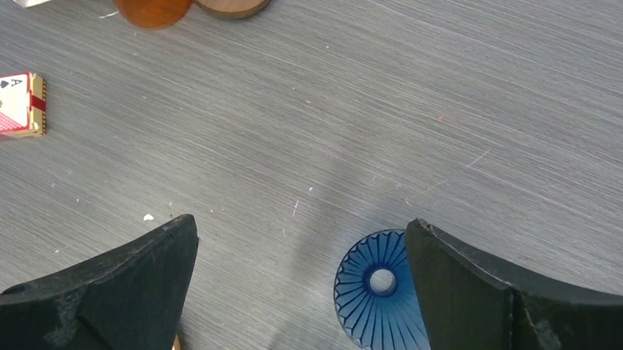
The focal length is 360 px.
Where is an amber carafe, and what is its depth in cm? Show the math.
Position in the image: (152, 0)
Edges: (115, 4), (190, 4)
Apparent span = 190 - 115 = 75 px
Physical span: about 7.6 cm
Depth = focal length * physical span / apparent span = 360 * 7.6 / 75 = 36.5 cm
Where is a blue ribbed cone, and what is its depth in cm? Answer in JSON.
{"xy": [378, 315], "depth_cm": 30.3}
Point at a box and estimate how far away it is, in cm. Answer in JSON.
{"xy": [2, 101], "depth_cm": 38.2}
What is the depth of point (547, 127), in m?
0.35
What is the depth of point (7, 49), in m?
0.41
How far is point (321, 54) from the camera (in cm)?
38.1
